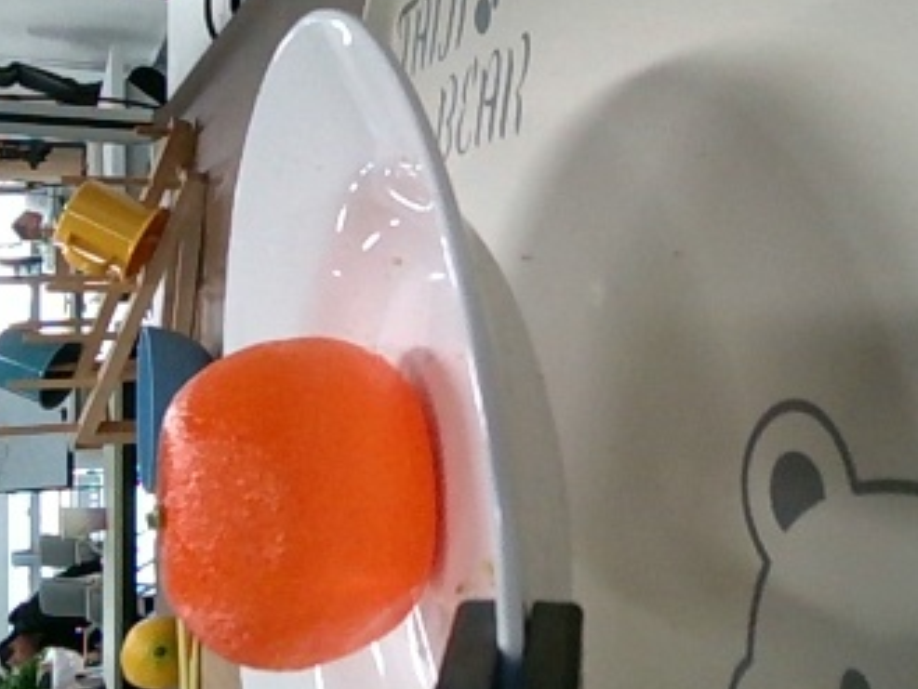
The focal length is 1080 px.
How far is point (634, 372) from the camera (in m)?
0.255
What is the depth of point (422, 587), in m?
0.229
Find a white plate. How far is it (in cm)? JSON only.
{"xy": [350, 238], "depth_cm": 26.6}
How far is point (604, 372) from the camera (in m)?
0.267
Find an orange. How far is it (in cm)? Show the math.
Position in the image: (294, 461)
Opposite edges: (287, 342), (309, 665)
Span in the image = sqrt((309 - 287)^2 + (665 - 342)^2) = 324 px
Real span: about 6.6 cm
Distance = focal length * real span / span in the image = 1080 * 6.6 / 324 = 22.0 cm
